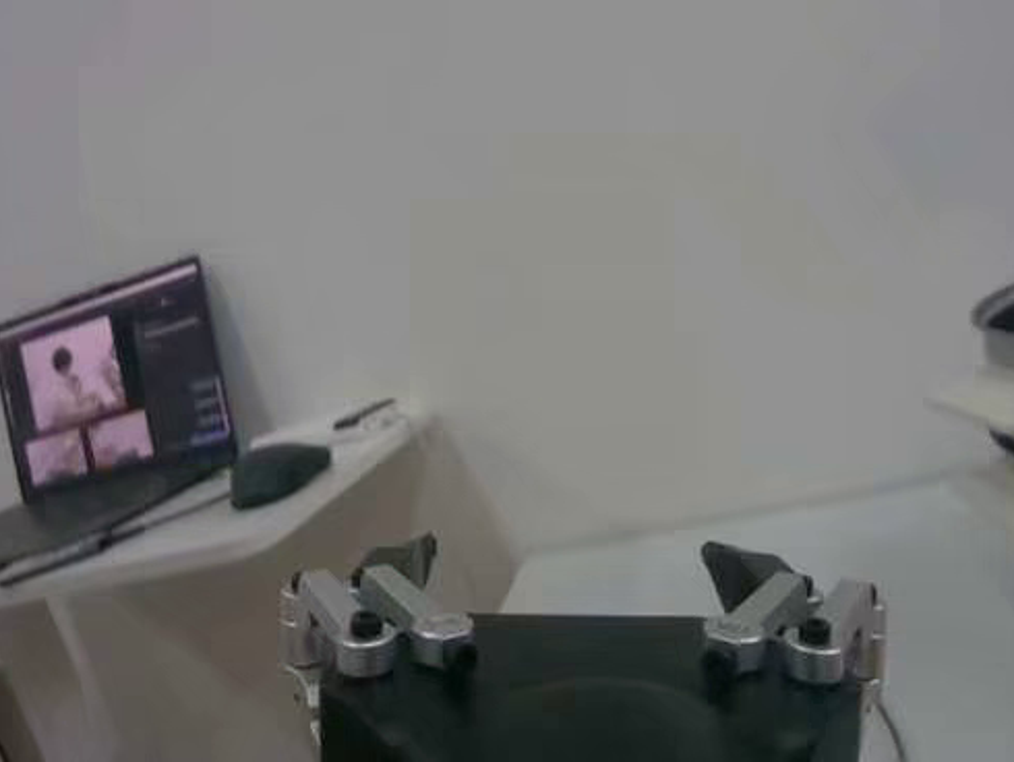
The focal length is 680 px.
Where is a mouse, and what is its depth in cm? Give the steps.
Position in the image: (278, 466)
Edges: (232, 484), (330, 459)
Apparent size = sqrt((330 - 232)^2 + (484 - 459)^2) = 101 px
Real size: about 8.5 cm
Distance = focal length * real size / apparent size = 680 * 8.5 / 101 = 57.2 cm
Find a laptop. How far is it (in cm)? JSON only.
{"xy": [108, 363], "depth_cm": 88.2}
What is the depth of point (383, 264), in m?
0.799
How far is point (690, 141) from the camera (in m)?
0.697
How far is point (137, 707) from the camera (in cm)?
102.3
